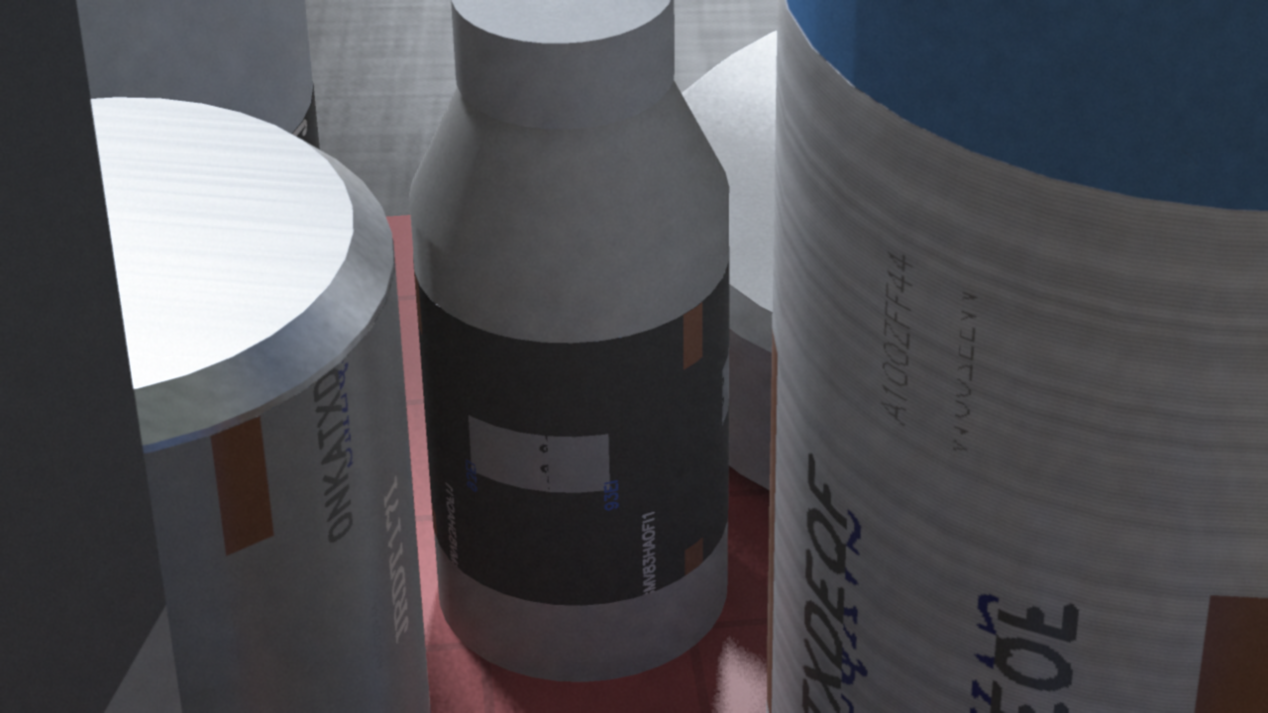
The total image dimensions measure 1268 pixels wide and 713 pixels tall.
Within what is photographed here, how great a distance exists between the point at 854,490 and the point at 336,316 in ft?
0.183

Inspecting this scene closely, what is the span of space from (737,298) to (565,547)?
5.8 centimetres

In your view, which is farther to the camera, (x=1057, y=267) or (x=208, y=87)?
(x=208, y=87)

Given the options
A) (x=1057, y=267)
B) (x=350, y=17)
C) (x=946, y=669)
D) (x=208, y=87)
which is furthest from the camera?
(x=350, y=17)

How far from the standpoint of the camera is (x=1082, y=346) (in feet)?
0.815

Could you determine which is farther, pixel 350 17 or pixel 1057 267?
pixel 350 17

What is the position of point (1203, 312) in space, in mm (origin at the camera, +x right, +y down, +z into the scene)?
(49, -4, 242)

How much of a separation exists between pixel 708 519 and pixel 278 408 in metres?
0.144

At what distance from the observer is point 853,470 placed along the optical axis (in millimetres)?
277

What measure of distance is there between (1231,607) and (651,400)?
14.3 cm

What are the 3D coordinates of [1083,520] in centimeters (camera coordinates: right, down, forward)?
(4.1, 1.5, 25.9)

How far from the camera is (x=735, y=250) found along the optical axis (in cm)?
45.0

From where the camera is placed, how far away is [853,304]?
26.6cm

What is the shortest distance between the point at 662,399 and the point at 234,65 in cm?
7.6

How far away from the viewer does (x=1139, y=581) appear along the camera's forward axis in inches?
10.27

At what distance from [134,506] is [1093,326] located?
0.278ft

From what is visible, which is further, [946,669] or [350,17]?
[350,17]

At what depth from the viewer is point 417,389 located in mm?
480

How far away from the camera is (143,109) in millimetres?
317

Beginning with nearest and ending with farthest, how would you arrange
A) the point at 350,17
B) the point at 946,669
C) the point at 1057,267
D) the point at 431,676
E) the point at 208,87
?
the point at 1057,267 → the point at 946,669 → the point at 208,87 → the point at 431,676 → the point at 350,17

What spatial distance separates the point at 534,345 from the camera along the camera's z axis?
38.3cm

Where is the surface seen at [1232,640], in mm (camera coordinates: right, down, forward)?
(56, 27, 263)

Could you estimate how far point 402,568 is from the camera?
0.313 meters
